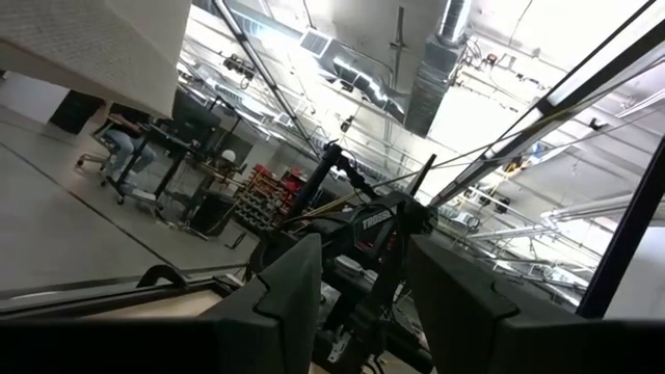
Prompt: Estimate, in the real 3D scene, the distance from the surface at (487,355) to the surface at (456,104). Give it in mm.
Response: Approx. 4050 millimetres.

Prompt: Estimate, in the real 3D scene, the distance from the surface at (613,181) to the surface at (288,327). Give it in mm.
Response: Approx. 4306 millimetres.

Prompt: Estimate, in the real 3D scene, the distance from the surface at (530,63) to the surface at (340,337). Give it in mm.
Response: Approx. 2858 millimetres.

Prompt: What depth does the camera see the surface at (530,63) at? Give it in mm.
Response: Approx. 2757 millimetres.

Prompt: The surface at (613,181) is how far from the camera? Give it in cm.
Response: Approx. 333.5 centimetres.

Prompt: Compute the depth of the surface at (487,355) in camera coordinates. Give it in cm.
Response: Approx. 6.1 centimetres.

